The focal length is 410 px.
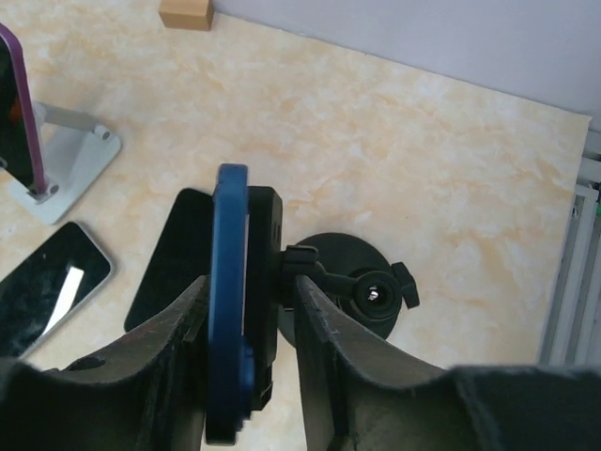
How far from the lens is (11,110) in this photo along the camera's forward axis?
27.3 cm

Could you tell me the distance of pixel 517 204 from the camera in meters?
0.394

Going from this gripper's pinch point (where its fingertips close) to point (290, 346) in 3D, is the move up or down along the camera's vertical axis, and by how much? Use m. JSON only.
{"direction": "down", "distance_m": 0.085}

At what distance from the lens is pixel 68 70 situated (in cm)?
41.3

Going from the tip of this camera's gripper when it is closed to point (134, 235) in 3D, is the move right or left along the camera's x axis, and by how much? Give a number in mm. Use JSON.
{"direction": "left", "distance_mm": 142}

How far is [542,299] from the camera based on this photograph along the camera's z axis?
0.376 metres

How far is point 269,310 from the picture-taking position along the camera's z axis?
13.2cm

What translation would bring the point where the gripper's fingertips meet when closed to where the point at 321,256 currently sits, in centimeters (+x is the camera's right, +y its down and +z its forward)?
(3.5, 0.5, 21.2)

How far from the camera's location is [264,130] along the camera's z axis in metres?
0.403

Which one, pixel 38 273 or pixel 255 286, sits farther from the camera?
pixel 38 273

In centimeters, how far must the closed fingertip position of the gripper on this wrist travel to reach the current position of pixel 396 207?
26.7

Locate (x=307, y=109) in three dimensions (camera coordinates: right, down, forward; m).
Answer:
(0.006, -0.116, 0.409)

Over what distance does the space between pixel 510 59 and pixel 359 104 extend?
0.136 m

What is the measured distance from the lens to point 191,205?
375mm

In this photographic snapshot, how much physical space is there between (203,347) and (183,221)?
283 millimetres

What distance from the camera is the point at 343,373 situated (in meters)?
0.069

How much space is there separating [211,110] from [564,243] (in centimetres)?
36.0

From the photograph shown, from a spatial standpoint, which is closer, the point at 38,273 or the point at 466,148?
the point at 38,273

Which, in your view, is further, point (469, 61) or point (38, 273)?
point (469, 61)

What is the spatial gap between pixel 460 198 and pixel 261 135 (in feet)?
0.652

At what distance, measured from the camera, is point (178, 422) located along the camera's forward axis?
8.2 centimetres

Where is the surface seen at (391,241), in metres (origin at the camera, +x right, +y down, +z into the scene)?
(0.082, 0.015, 0.382)

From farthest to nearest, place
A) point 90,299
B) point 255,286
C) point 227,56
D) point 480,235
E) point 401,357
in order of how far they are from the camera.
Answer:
point 227,56, point 480,235, point 90,299, point 255,286, point 401,357

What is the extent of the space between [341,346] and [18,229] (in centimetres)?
40.7

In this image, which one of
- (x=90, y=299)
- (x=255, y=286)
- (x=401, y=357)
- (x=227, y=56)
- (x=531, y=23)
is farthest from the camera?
(x=227, y=56)

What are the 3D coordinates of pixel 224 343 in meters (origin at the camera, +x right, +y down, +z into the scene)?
(-0.017, 0.026, 0.089)

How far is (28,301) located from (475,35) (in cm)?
46.6
